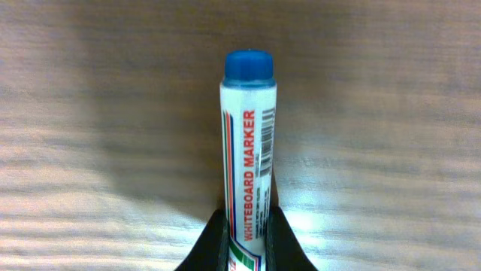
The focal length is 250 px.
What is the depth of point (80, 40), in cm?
7.1
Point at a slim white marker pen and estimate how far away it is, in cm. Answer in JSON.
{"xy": [248, 85], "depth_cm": 6.1}
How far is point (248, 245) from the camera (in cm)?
7.8
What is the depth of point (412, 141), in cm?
8.6
